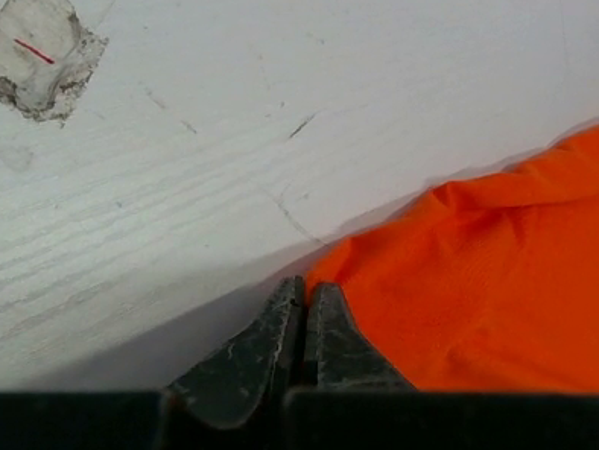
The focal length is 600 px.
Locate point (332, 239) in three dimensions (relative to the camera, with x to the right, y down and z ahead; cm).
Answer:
(1.0, 0.4, 17.2)

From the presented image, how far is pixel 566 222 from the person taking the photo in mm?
271

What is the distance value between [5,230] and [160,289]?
3.4 cm

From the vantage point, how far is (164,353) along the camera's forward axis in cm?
13.2

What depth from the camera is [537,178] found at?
9.58 inches

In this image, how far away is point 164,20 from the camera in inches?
5.68

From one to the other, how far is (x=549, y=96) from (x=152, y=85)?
0.217m

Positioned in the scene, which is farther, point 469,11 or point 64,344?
point 469,11

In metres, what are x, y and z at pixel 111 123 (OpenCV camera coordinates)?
(-0.041, -0.022, 0.132)

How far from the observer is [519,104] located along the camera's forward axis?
0.263 metres

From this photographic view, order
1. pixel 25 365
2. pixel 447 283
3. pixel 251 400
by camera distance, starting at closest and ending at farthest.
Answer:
pixel 251 400, pixel 25 365, pixel 447 283

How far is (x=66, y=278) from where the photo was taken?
0.121 metres

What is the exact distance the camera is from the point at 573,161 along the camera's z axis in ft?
0.890

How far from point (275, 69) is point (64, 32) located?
2.27 inches

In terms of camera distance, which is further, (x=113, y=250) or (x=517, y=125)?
(x=517, y=125)

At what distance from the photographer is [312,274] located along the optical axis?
162mm

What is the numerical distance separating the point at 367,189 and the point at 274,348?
0.096 metres

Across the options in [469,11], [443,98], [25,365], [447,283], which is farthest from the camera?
[469,11]

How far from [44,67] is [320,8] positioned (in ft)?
0.293

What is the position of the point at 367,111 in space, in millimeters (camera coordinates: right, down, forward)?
(22, -36, 190)

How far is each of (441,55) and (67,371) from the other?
0.173 meters

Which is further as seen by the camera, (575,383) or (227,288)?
(575,383)

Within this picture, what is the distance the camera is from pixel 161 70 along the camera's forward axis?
0.142 metres
